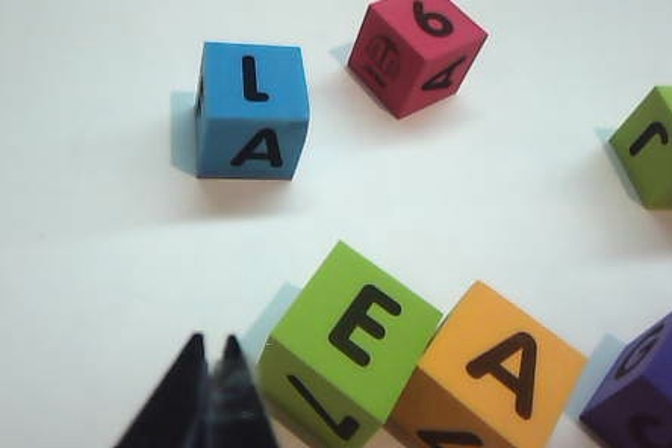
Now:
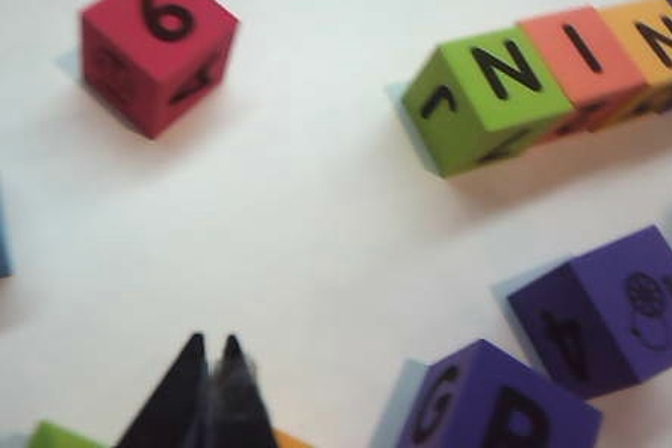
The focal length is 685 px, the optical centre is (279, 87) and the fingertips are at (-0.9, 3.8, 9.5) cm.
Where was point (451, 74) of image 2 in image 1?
[667, 110]
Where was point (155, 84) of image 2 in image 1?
[422, 61]
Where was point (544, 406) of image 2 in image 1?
out of view
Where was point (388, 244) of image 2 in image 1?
[591, 244]
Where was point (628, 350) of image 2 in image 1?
out of view
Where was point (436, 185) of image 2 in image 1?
[639, 212]
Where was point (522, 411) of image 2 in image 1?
out of view
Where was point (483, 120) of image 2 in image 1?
out of view
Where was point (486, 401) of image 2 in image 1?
out of view
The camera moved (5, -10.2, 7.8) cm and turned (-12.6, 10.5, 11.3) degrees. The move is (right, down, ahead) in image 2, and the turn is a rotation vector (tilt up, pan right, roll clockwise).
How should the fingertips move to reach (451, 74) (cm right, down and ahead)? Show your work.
Match in image 1: (667, 110)
Lens distortion: small
Without the rotation = (667, 110) rotated by (12.6, -10.5, -11.3) degrees = (506, -99)
Disparity in y = -99 - 74 = -173 px
Pixels from centre = -99 - 87 = -186 px
Depth = (focal length * move down - pixels from centre * move ahead) / disparity = (685 * (-10.2) - (-186) * 7.8) / (-173) = (-6987 - (-1450.8)) / (-173) = -5536.2 / (-173) = 32.0 cm
Right of the camera = (x - centre x) * depth / focal length = (451 - 279) * 32.0 / 685 = 8.0 cm
Down from the camera = (y - centre y) * depth / focal length = (74 - 87) * 32.0 / 685 = -0.6 cm
From the fingertips = (right, down, depth) - fingertips = (8.0, -0.6, 32.0) - (-0.9, 3.8, 9.5) = (8.9, -4.4, 22.5) cm
Is that point where the fingertips would close? no
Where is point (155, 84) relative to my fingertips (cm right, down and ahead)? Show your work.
Match in image 1: (422, 61)
Lens distortion: small
Without the rotation = (422, 61) rotated by (12.6, -10.5, -11.3) degrees = (275, -107)
Disparity in y = -107 - 84 = -191 px
Pixels from centre = -107 - 87 = -194 px
Depth = (focal length * move down - pixels from centre * move ahead) / disparity = (685 * (-10.2) - (-194) * 7.8) / (-191) = (-6987 - (-1513.2)) / (-191) = -5473.8 / (-191) = 28.7 cm
Right of the camera = (x - centre x) * depth / focal length = (155 - 279) * 28.7 / 685 = -5.2 cm
Down from the camera = (y - centre y) * depth / focal length = (84 - 87) * 28.7 / 685 = -0.1 cm
From the fingertips = (right, down, depth) - fingertips = (-5.2, -0.1, 28.7) - (-0.9, 3.8, 9.5) = (-4.3, -3.9, 19.2) cm
Is that point where the fingertips would close? no
